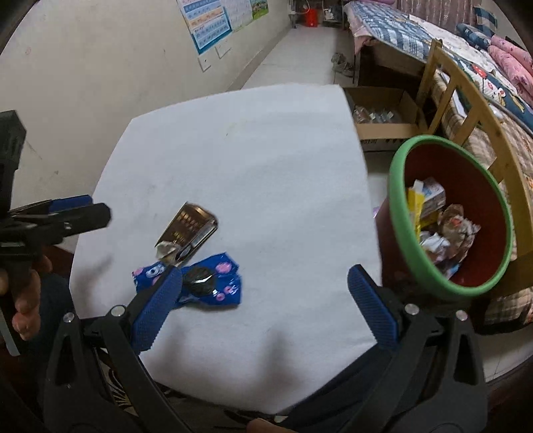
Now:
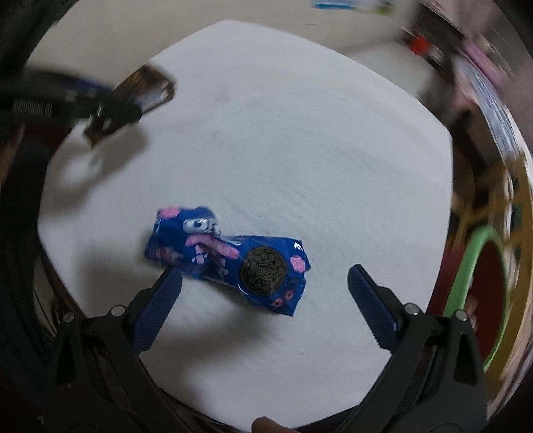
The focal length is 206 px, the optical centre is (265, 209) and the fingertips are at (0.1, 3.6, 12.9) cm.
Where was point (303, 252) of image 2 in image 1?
[228, 259]
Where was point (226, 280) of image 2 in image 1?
[183, 295]
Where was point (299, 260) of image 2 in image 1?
[225, 264]
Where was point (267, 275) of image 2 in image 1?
[200, 281]
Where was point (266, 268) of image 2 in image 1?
[198, 278]
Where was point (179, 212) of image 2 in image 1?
[143, 269]
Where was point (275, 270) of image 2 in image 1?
[205, 277]
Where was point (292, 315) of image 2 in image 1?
[240, 302]
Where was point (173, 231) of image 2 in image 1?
[143, 280]
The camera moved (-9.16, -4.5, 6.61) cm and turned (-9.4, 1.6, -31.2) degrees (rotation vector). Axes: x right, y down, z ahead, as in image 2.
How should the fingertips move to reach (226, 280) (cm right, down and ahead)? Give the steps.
In image 1: (183, 295)
Lens distortion: large, but it has little effect on this depth
Corrected for the turn = (183, 295) rotated by (9.4, -1.6, 31.2) degrees = (156, 206)
Shift in y = 206 - 280 = -74 px
Pixels from centre = 206 - 209 = -3 px
Depth = (focal length × move down - pixels from centre × move ahead) / shift = (206 × (-4.5) - (-3) × 6.61) / (-74) = (-927 - (-19.83)) / (-74) = -907.17 / (-74) = 12.3 cm
Right of the camera ≈ -2.5 cm
Down from the camera ≈ 4.5 cm
Offset = (right, down, depth) - fingertips = (-2.5, 4.5, 12.3) - (0.1, 3.6, 12.9) = (-2.6, 0.9, -0.6) cm
Would the fingertips close on that exact spot? maybe
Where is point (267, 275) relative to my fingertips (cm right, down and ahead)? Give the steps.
In image 1: (200, 281)
Lens distortion: too large to triangulate
Estimated depth ≈ 12.9 cm
Right of the camera ≈ 0.1 cm
Down from the camera ≈ 4.3 cm
Offset = (right, down, depth) - fingertips = (0.1, 4.3, 12.9) - (0.1, 3.6, 12.9) = (0.0, 0.7, 0.0) cm
Would the fingertips close on that exact spot? yes
